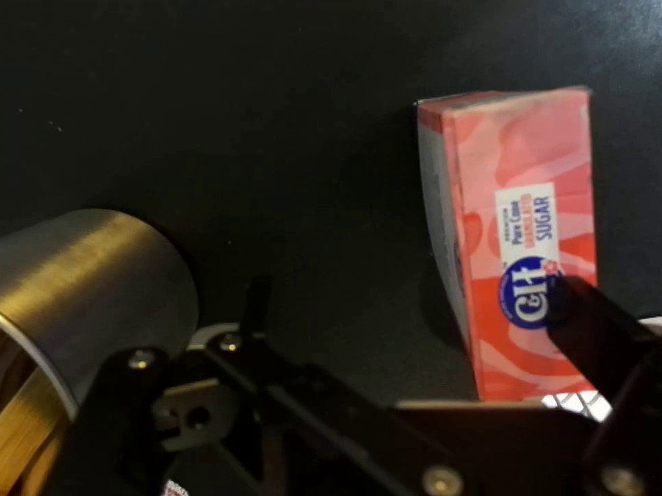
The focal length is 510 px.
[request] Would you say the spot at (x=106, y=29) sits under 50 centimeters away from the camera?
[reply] Yep.
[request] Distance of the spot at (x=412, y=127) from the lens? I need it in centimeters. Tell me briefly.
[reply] The spot at (x=412, y=127) sits 30.8 centimeters from the camera.
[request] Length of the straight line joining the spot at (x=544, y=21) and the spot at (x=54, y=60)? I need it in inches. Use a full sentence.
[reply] The segment joining the spot at (x=544, y=21) and the spot at (x=54, y=60) has a length of 11.7 inches.
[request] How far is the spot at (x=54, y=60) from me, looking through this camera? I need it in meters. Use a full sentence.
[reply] The camera sees the spot at (x=54, y=60) at a depth of 0.317 meters.
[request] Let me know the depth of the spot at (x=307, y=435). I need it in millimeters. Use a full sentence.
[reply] Relative to the camera, the spot at (x=307, y=435) sits at a depth of 85 millimeters.
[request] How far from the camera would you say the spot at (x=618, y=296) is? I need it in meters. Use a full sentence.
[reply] From the viewpoint of this photo, the spot at (x=618, y=296) is 0.326 meters away.
